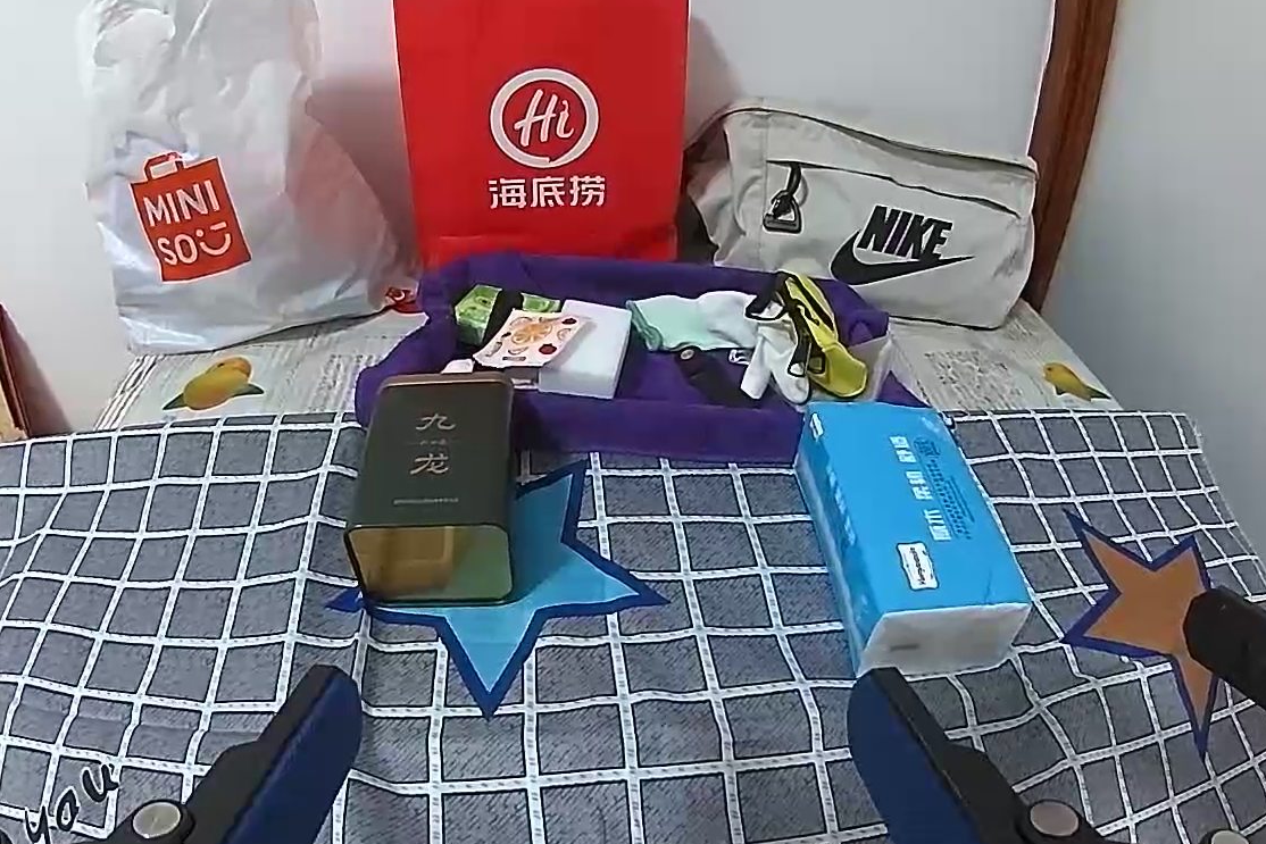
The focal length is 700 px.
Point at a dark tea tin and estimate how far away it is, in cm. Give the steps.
Pixel: (435, 489)
Edge pixels: (356, 486), (515, 489)
Size in the image = √((515 - 356)² + (489 - 486)²) = 159 px
True size ≈ 7.9 cm
Depth = focal length × true size / size in the image = 700 × 7.9 / 159 = 34.8 cm
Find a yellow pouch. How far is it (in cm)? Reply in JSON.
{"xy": [816, 335], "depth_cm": 44.4}
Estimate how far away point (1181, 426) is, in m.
0.46
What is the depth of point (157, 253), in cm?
44.4
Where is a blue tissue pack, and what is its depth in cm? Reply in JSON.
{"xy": [913, 545], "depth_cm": 31.3}
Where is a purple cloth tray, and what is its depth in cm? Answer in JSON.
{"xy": [617, 420], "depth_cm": 42.4}
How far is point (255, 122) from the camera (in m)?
0.40
